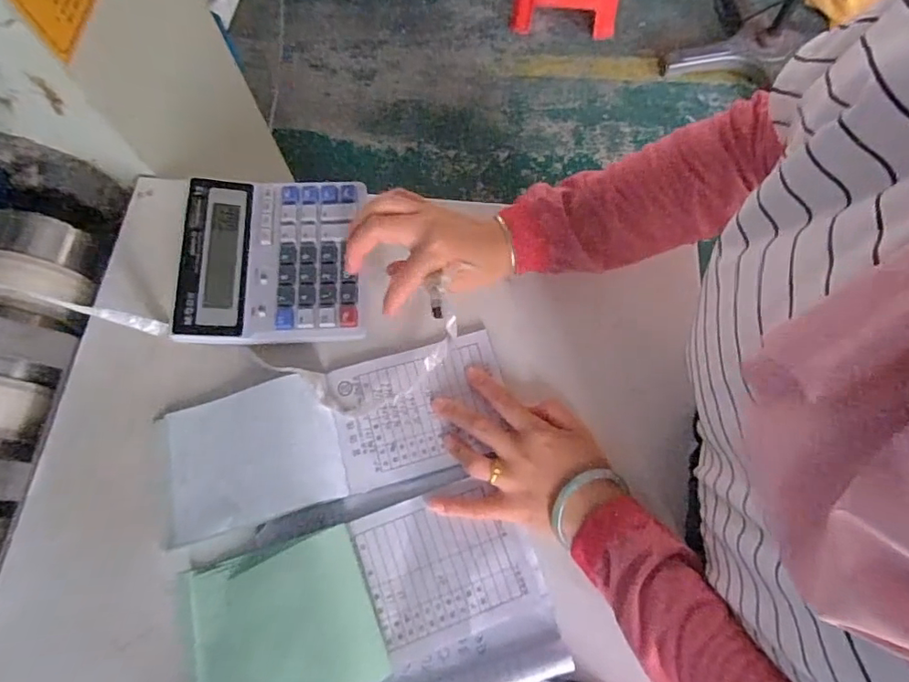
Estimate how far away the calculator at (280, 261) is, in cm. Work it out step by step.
Opposite edges: (175, 287), (360, 286)
Physical size ≈ 16.5 cm
Size in pixels = sqrt((360 - 175)^2 + (287 - 286)^2) = 185 px
Focal length ≈ 520 px
Depth = focal length * physical size / size in pixels = 520 * 16.5 / 185 = 46.4 cm
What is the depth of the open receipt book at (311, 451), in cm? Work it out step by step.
Opposite edges: (168, 466), (497, 370)
Physical size ≈ 28.2 cm
Size in pixels = sqrt((497 - 168)^2 + (466 - 370)^2) = 343 px
Depth = focal length * physical size / size in pixels = 520 * 28.2 / 343 = 42.8 cm
